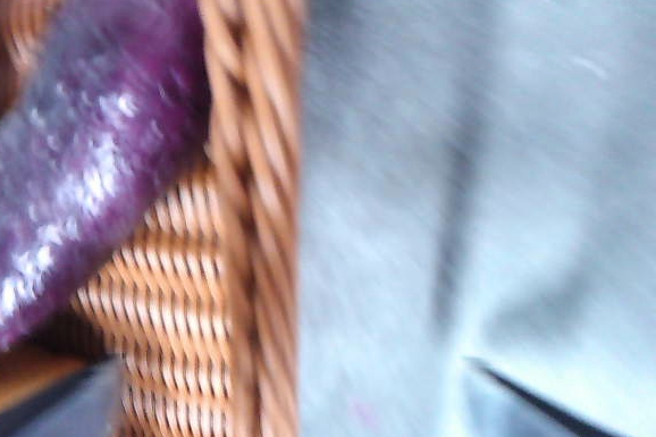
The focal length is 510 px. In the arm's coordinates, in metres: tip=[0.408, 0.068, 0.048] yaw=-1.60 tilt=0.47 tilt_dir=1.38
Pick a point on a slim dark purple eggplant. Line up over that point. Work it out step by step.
Slim dark purple eggplant: at (56, 191)
Spot straight below the gripper: (353, 318)
Offset right in the image ≈ -0.057 m
Offset up in the image ≈ 0.044 m
Image right, in the arm's axes = (cos(yaw), sin(yaw)) = (cos(-1.60), sin(-1.60)) = (-0.029, -1.000)
Image up, in the arm's axes = (-sin(yaw), cos(yaw)) = (1.000, -0.029)
Move = offset right × image right + offset up × image up = -0.057 × (-0.029, -1.000) + 0.044 × (1.000, -0.029) = (0.046, 0.056) m
Target = tip + move = (0.408, 0.068) + (0.046, 0.056) = (0.454, 0.124) m
Distance to move = √(0.046² + 0.056²) = 0.072 m
Lined up to begin with (within 0.02 m)? 0.072 ≥ 0.02, so no
